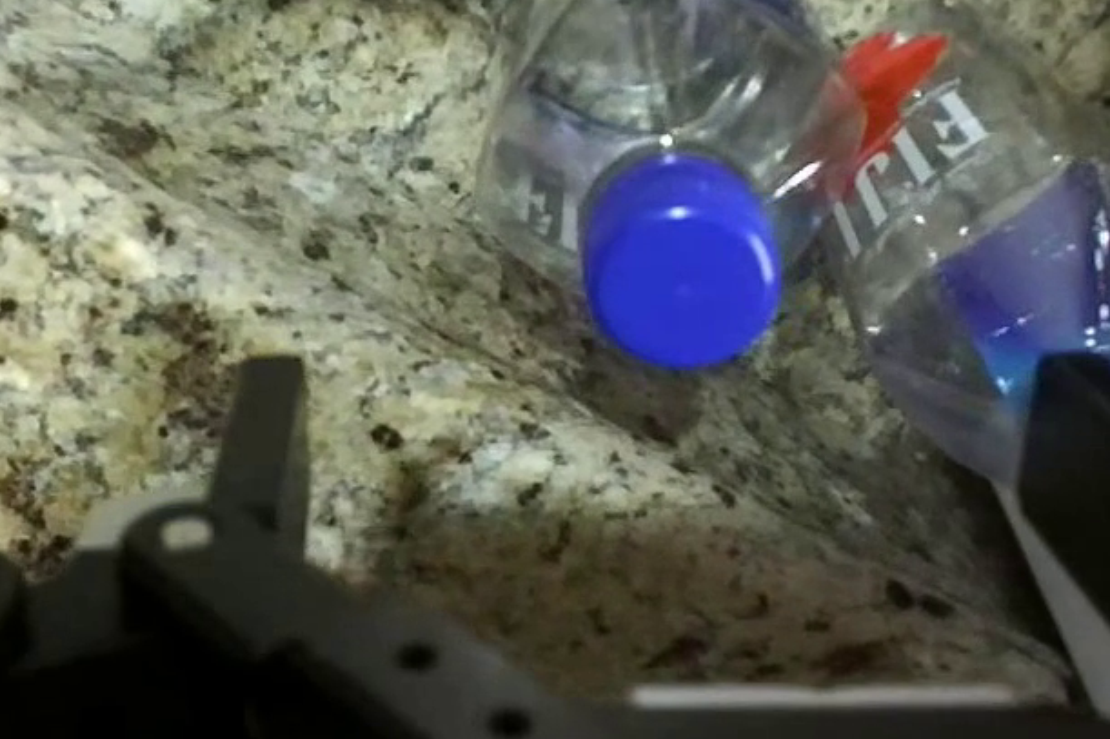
The real width of the blue cap near (680, 264) is roughly 2.8 cm.
Checking the blue-labelled bottle near (1027, 246) against the blue cap near (680, 264), the one with less depth is the blue cap.
